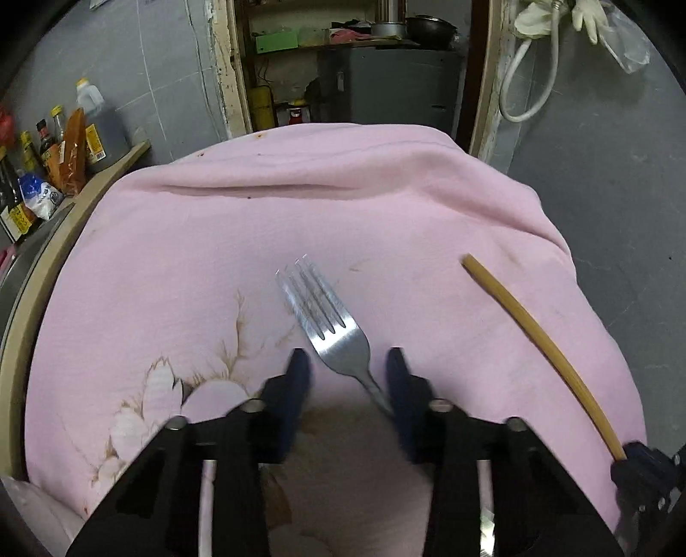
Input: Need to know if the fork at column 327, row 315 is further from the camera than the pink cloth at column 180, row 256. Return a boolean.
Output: False
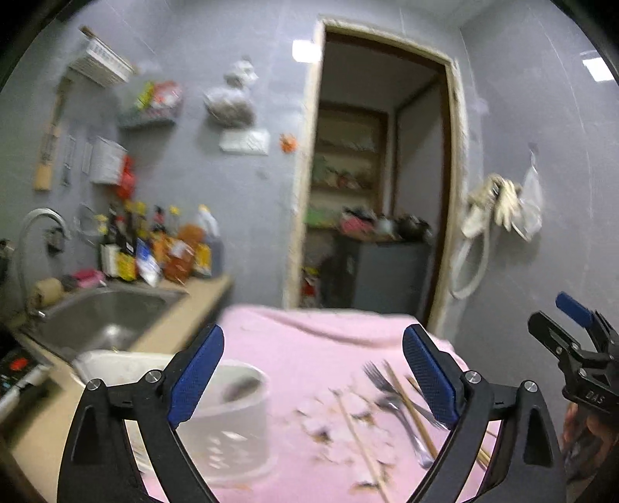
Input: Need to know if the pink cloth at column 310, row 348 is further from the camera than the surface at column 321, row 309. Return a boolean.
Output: False
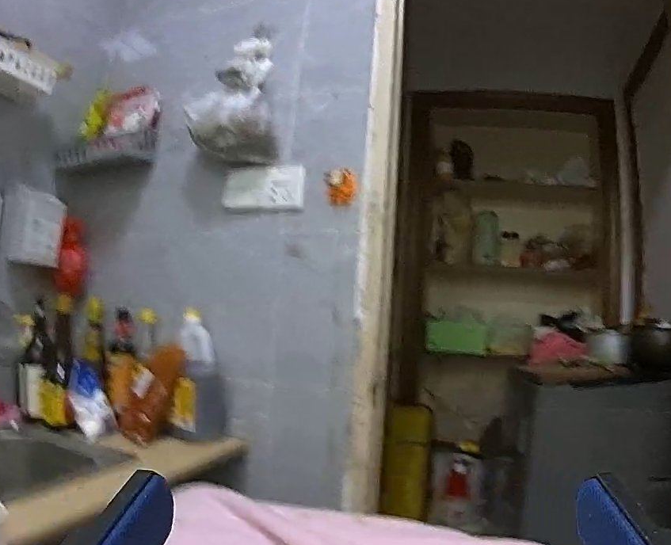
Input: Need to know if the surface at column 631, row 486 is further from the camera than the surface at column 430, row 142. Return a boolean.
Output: False
